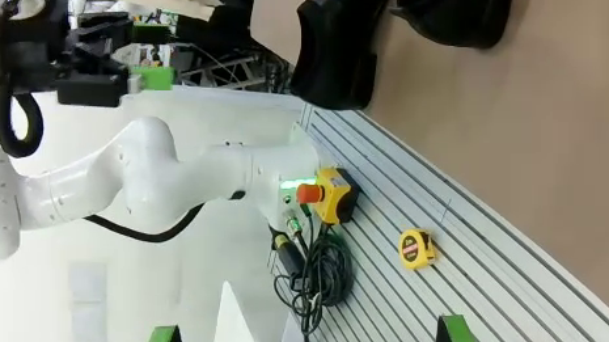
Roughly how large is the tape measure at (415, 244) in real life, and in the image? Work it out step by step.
Actual span ≈ 5.9 cm
Endpoints: (411, 229), (421, 267)
Span in the image = √((421 - 411)² + (267 - 229)²) = 39 px
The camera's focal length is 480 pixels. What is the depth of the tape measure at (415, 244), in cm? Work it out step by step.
Depth = focal length · actual span / span in the image = 480 · 5.9 / 39 = 72.6 cm
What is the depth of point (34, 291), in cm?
188.4
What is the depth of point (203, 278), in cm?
231.8
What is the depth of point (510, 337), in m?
0.54
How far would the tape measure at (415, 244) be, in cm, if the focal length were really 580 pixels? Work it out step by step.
Depth = focal length · actual span / span in the image = 580 · 5.9 / 39 = 87.7 cm
